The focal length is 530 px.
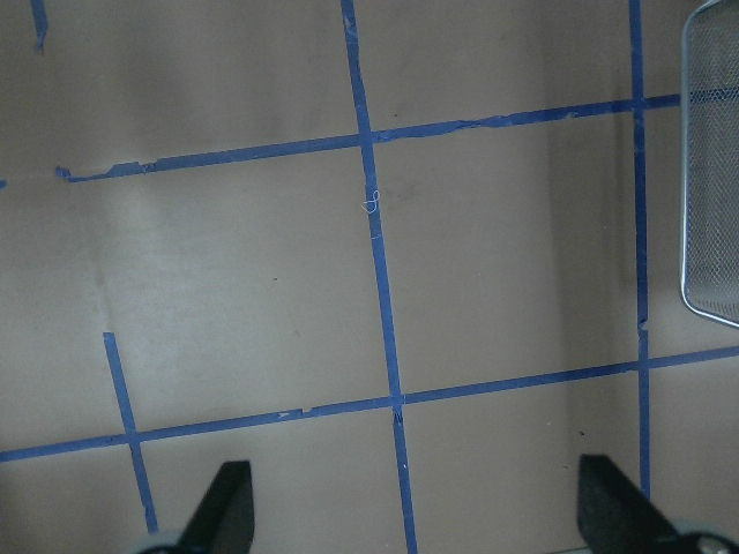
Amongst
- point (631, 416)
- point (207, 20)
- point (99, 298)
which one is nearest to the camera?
point (207, 20)

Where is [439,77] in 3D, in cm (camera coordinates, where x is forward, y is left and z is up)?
(44.3, -5.2, 16.3)

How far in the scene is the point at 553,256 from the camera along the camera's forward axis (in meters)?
0.479

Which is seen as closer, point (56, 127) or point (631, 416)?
point (56, 127)

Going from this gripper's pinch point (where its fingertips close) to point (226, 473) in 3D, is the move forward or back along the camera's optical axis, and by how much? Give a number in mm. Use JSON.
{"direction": "back", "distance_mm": 24}

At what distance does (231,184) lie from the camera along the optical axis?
0.449 meters

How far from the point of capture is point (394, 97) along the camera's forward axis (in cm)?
44.3

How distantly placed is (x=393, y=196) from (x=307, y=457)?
0.256 metres

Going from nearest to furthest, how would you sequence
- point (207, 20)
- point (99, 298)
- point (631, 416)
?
point (207, 20)
point (99, 298)
point (631, 416)

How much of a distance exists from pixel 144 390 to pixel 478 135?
371mm

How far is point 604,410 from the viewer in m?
0.511

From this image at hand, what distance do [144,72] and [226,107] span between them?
69 mm

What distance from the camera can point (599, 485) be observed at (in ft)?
0.430

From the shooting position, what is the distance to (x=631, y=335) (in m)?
0.498

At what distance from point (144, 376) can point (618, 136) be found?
0.468 m

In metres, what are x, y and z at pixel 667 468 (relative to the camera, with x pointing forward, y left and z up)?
(0.528, -0.290, -0.193)

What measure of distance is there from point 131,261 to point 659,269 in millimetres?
471

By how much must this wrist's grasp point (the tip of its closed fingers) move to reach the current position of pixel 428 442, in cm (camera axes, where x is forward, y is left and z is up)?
(34.7, -3.9, -10.1)

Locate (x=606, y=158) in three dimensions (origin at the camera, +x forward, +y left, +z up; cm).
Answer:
(46.5, -20.1, 10.0)

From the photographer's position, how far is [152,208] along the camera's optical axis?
44.9 cm

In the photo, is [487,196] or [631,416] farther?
[631,416]

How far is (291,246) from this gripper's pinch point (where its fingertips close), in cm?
32.5

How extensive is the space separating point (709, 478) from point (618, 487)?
51.8cm

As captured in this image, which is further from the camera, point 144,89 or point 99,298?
point 99,298

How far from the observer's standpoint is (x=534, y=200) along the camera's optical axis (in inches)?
18.41

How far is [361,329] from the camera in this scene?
1.578 feet

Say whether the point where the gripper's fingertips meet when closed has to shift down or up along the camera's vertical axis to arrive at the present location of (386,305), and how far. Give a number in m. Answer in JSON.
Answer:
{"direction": "up", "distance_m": 0.032}
